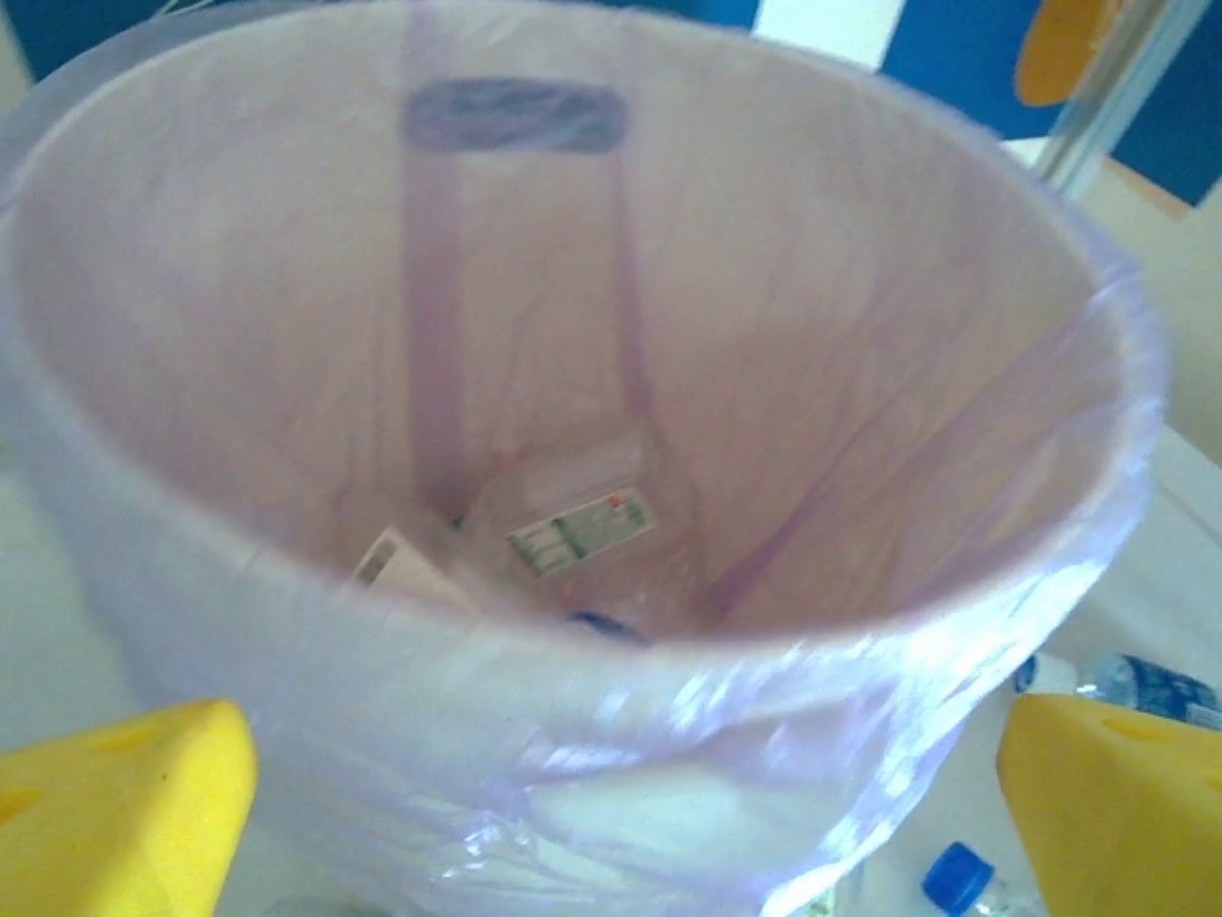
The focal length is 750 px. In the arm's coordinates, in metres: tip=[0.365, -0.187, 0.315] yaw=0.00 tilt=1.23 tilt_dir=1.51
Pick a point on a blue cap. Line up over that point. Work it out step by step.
Blue cap: pixel (957, 879)
Where the gripper would land: (583, 851)
Offset right in the picture ≈ 0.195 m
Offset up in the picture ≈ 0.058 m, ignoring height (the point only appears below the landing spot because of the viewpoint)
Picture right, in the arm's axes = (cos(yaw), sin(yaw)) = (cos(0.00), sin(0.00)) = (1.000, 0.000)
Picture up, in the arm's axes = (-sin(yaw), cos(yaw)) = (0.000, 1.000)
Move = offset right × picture right + offset up × picture up = 0.195 × (1.000, 0.000) + 0.058 × (0.000, 1.000) = (0.195, 0.058) m
Goal = tip + move = (0.365, -0.187) + (0.195, 0.058) = (0.560, -0.129) m
Length of the move = √(0.195² + 0.058²) = 0.203 m
Lined up to begin with (within 0.02 m)? 0.203 ≥ 0.02, so no
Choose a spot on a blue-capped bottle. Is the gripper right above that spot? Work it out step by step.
Blue-capped bottle: pixel (1131, 682)
Where the gripper would land: (583, 851)
Offset right in the picture ≈ 0.312 m
Offset up in the picture ≈ 0.151 m
Picture right, in the arm's axes = (cos(yaw), sin(yaw)) = (cos(0.00), sin(0.00)) = (1.000, 0.000)
Picture up, in the arm's axes = (-sin(yaw), cos(yaw)) = (0.000, 1.000)
Move = offset right × picture right + offset up × picture up = 0.312 × (1.000, 0.000) + 0.151 × (0.000, 1.000) = (0.312, 0.151) m
Goal = tip + move = (0.365, -0.187) + (0.312, 0.151) = (0.677, -0.036) m
Length of the move = √(0.312² + 0.151²) = 0.347 m
Lined up (within 0.02 m)? 0.347 ≥ 0.02, so no
